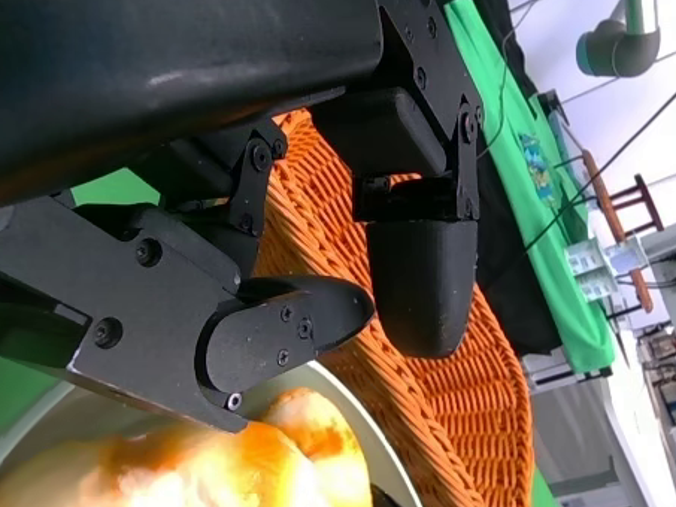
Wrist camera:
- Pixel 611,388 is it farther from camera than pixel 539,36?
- Nope
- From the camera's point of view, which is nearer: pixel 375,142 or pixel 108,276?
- Pixel 108,276
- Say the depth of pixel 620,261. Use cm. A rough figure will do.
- 93 cm
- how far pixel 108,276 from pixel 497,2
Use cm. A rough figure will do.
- 121 cm
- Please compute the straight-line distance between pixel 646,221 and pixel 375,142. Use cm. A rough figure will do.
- 121 cm
